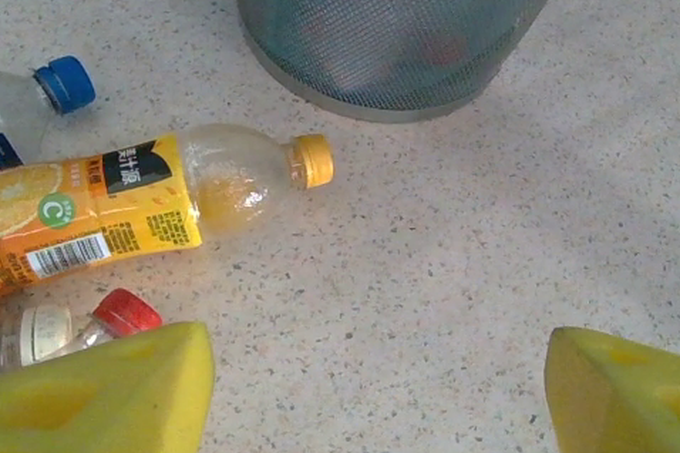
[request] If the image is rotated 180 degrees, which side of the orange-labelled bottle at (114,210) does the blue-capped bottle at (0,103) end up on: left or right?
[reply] right
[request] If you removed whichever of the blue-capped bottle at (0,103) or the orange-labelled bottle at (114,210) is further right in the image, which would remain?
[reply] the blue-capped bottle
